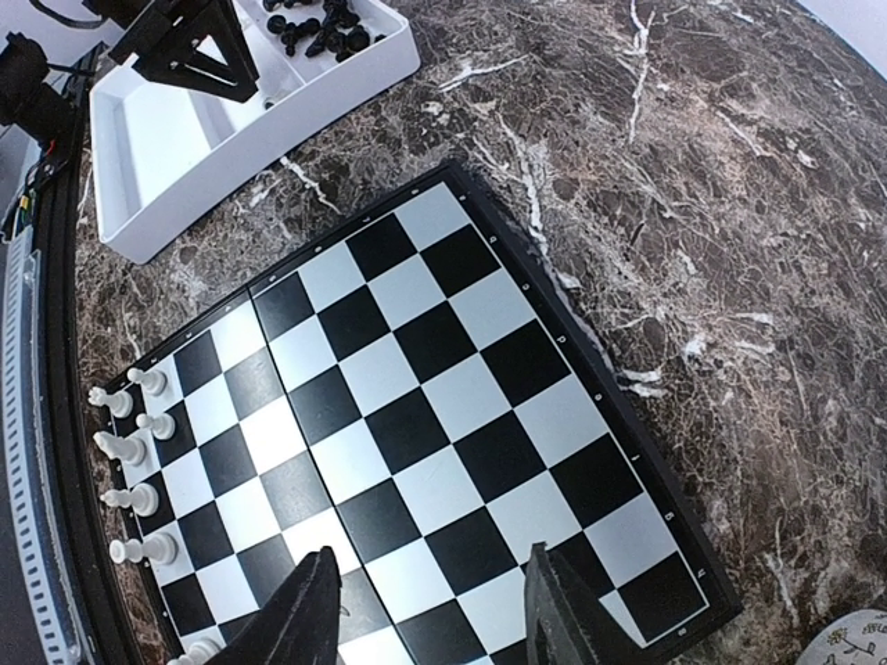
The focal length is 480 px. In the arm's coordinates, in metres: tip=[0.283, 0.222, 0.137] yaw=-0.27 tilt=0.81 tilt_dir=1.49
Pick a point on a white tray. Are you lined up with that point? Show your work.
White tray: at (173, 148)
Spot straight below the gripper: (480, 535)
Error right in the image ~ -0.250 m
Error up in the image ~ 0.286 m
Image right, in the arm's axes = (cos(yaw), sin(yaw)) = (cos(-0.27), sin(-0.27)) = (0.964, -0.267)
Image up, in the arm's axes = (-sin(yaw), cos(yaw)) = (0.267, 0.964)
Move = error right * image right + error up * image up = -0.250 * (0.964, -0.267) + 0.286 * (0.267, 0.964) = (-0.165, 0.342) m
Goal = tip + move = (0.283, 0.222) + (-0.165, 0.342) = (0.118, 0.564) m
Length of the move = sqrt((-0.165)**2 + 0.342**2) = 0.380 m
Lined up (within 0.02 m)? 0.380 >= 0.02, so no
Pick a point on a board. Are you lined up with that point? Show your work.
Board: at (398, 402)
Spot straight below the gripper: (480, 535)
Error right in the image ~ -0.037 m
Error up in the image ~ 0.061 m
Image right, in the arm's axes = (cos(yaw), sin(yaw)) = (cos(-0.27), sin(-0.27)) = (0.964, -0.267)
Image up, in the arm's axes = (-sin(yaw), cos(yaw)) = (0.267, 0.964)
Move = error right * image right + error up * image up = -0.037 * (0.964, -0.267) + 0.061 * (0.267, 0.964) = (-0.019, 0.069) m
Goal = tip + move = (0.283, 0.222) + (-0.019, 0.069) = (0.264, 0.291) m
Length of the move = sqrt((-0.019)**2 + 0.069**2) = 0.072 m
Lined up (within 0.02 m)? 0.072 >= 0.02, so no
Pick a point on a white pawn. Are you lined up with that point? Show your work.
White pawn: at (118, 402)
Spot straight below the gripper: (480, 535)
Error right in the image ~ -0.219 m
Error up in the image ~ 0.062 m
Image right, in the arm's axes = (cos(yaw), sin(yaw)) = (cos(-0.27), sin(-0.27)) = (0.964, -0.267)
Image up, in the arm's axes = (-sin(yaw), cos(yaw)) = (0.267, 0.964)
Move = error right * image right + error up * image up = -0.219 * (0.964, -0.267) + 0.062 * (0.267, 0.964) = (-0.195, 0.118) m
Goal = tip + move = (0.283, 0.222) + (-0.195, 0.118) = (0.088, 0.340) m
Length of the move = sqrt((-0.195)**2 + 0.118**2) = 0.228 m
Lined up (within 0.02 m)? 0.228 >= 0.02, so no
